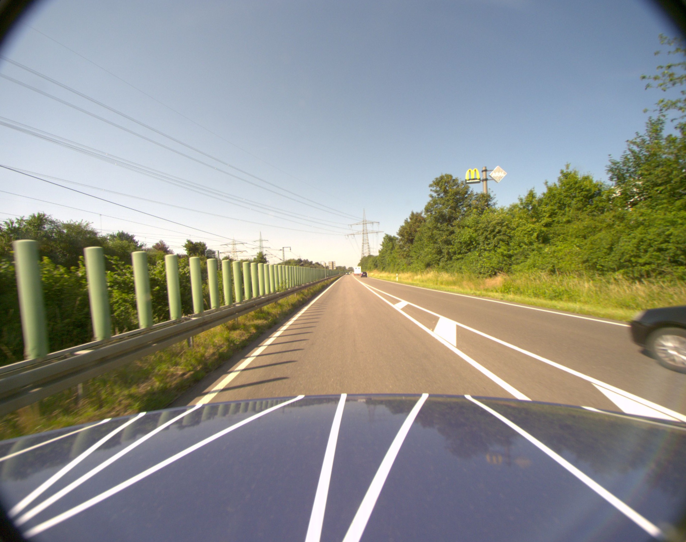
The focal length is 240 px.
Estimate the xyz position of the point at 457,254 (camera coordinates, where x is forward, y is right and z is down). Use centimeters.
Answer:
(2278, 1067, -181)

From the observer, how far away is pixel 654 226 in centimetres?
947

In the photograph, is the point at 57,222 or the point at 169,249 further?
the point at 169,249

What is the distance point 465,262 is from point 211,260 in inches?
2699

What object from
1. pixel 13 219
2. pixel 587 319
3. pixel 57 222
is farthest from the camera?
pixel 57 222

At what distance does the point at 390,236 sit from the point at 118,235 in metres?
57.3

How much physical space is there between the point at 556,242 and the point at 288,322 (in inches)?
630

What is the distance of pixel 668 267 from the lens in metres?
8.57

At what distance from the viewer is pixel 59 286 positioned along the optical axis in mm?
5249

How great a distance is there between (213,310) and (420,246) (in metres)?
30.4

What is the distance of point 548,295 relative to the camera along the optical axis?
36.8 ft

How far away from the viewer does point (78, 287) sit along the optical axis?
3.01 m

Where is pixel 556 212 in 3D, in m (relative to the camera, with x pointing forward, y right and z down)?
(14.92, 13.16, -3.81)

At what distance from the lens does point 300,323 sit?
7.98 meters

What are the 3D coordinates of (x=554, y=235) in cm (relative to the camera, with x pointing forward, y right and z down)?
(1484, 1296, -232)

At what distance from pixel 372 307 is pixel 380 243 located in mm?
59784

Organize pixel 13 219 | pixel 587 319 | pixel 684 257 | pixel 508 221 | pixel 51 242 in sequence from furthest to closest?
pixel 51 242
pixel 13 219
pixel 508 221
pixel 684 257
pixel 587 319

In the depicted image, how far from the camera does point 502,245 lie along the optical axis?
1705cm

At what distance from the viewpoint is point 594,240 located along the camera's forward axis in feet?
36.1

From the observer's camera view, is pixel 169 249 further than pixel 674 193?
Yes

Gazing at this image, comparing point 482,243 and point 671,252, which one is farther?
point 482,243

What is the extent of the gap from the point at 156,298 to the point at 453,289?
1836 cm

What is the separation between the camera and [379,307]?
10768 mm
